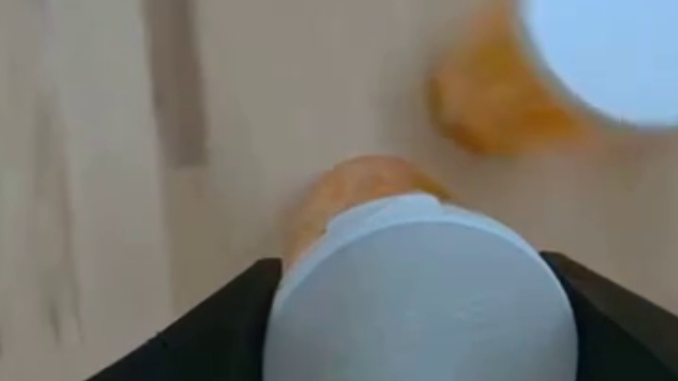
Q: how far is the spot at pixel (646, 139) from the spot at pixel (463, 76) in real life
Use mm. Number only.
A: 71
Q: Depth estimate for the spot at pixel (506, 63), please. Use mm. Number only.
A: 123
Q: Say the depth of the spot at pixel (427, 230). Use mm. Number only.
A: 82
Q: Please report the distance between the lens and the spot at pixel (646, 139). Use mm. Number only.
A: 184
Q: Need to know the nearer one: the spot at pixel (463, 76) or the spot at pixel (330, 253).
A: spot at pixel (330, 253)
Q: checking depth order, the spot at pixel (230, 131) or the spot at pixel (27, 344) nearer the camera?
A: spot at pixel (230, 131)
